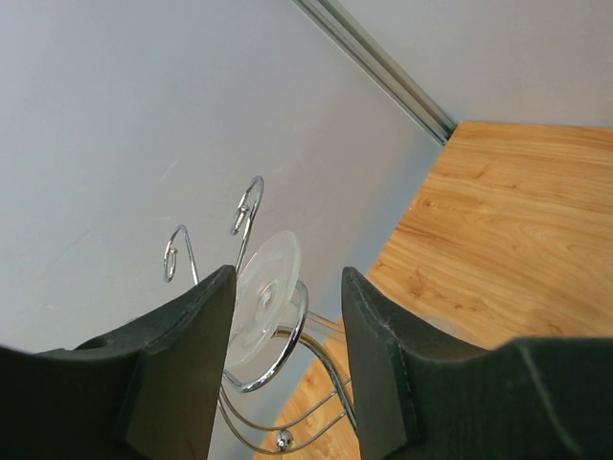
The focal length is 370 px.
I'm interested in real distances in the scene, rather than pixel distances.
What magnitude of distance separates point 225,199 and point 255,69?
18.6 cm

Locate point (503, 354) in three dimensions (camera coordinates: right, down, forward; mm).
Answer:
(20, 13, 37)

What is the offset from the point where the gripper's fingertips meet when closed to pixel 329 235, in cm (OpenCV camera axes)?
(5.1, -0.6, 48.6)

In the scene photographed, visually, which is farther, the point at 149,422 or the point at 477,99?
the point at 477,99

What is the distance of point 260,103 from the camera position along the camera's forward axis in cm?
52.7

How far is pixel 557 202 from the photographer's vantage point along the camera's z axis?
434 mm

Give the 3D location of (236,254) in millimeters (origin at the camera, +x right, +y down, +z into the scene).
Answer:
(-104, 41, 574)

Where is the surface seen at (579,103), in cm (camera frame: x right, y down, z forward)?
(31.7, -14.3, 42.3)

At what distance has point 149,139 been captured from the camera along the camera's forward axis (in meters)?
0.480

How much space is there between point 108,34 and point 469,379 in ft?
1.708

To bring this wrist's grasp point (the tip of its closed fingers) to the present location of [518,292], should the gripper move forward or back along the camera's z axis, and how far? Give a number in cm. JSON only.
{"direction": "forward", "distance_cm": 27.4}

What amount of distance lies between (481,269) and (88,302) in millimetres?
521

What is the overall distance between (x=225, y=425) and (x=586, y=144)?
0.686m

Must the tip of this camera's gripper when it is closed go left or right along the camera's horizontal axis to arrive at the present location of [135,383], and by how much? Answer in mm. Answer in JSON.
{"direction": "left", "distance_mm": 21}

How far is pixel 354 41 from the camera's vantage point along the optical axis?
21.24 inches

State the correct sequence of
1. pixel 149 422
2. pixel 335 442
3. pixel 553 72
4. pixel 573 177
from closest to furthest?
pixel 149 422
pixel 553 72
pixel 573 177
pixel 335 442

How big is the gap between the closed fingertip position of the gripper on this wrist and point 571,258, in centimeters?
38.5

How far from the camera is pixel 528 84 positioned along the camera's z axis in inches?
17.49

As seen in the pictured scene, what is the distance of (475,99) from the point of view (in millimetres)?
539

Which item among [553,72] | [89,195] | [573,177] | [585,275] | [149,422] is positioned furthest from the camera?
[89,195]

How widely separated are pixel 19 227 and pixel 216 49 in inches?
12.98

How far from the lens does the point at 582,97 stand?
0.411 m

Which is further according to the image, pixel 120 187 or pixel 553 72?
pixel 120 187

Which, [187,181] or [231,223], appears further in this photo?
[231,223]

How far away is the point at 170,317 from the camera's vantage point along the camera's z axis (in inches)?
3.57

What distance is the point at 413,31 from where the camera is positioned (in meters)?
0.473

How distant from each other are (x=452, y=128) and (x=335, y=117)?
0.221 m
